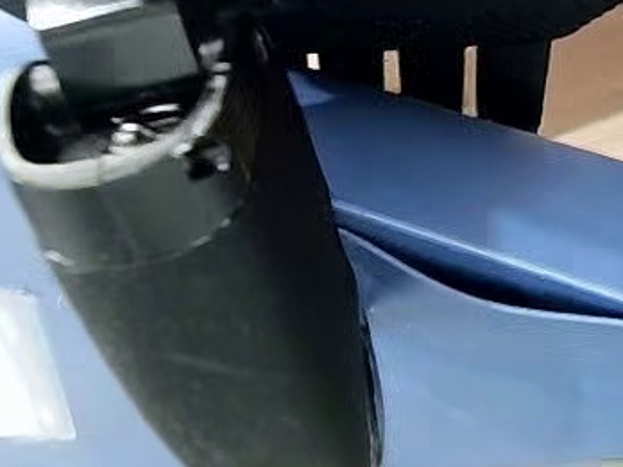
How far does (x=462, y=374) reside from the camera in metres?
0.113

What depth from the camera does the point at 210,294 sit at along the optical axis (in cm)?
6.7

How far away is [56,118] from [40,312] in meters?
0.081

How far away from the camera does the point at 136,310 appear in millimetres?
70

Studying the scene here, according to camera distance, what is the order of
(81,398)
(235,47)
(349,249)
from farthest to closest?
(81,398) > (349,249) > (235,47)

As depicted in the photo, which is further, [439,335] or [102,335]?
[439,335]

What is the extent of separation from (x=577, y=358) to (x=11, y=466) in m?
0.204

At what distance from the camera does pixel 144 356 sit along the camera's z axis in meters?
0.076

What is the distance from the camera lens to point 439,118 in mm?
104

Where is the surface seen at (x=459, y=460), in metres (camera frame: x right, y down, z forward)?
(0.039, 0.060, 0.147)

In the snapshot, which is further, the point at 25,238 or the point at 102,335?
the point at 25,238

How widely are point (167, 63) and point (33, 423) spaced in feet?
0.546

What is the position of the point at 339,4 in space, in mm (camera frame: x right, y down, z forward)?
(3, -29, 66)

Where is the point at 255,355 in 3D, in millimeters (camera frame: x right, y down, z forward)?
(-7, 16, 74)

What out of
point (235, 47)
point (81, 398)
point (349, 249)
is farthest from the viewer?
point (81, 398)

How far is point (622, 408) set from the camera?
112mm

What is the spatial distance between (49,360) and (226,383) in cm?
9.1

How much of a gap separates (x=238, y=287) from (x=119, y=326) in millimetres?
17

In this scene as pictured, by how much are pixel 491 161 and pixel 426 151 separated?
0.013 metres

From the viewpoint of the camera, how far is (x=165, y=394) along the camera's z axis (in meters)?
0.081

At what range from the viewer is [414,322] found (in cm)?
10.1

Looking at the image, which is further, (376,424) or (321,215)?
(376,424)

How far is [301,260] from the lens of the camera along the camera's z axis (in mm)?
71
